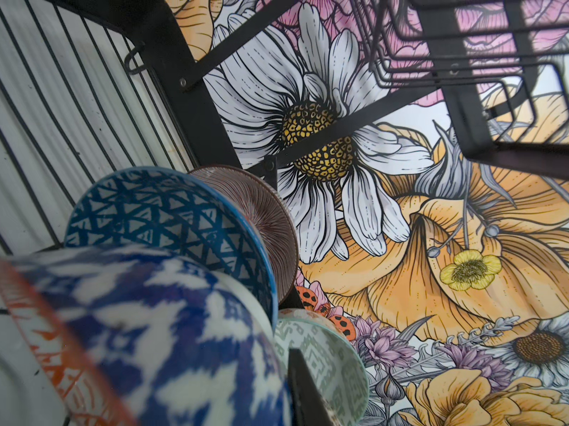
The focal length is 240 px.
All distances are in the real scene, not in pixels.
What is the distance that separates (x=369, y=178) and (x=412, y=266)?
13.2cm

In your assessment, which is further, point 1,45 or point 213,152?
point 213,152

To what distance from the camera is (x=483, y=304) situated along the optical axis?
332 mm

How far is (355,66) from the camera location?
0.921 feet

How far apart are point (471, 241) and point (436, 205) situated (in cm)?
6.3

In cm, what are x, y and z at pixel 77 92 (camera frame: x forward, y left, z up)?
(17.6, 15.6, 8.5)

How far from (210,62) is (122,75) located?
0.09 m

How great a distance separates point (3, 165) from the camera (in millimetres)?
125

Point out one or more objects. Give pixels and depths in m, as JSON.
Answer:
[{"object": "orange-diamond bowl", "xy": [145, 332], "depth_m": 0.043}]

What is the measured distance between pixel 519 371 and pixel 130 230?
0.52m

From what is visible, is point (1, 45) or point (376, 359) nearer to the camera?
point (1, 45)

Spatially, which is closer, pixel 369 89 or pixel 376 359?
pixel 369 89

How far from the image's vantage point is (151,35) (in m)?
0.22

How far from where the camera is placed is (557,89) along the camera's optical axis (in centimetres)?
25.1

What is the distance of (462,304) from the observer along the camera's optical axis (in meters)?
0.34

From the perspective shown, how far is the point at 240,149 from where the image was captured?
34.4 centimetres

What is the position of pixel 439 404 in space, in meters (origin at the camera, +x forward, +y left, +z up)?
(0.404, -0.263, -0.306)

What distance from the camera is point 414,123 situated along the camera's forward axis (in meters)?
0.28
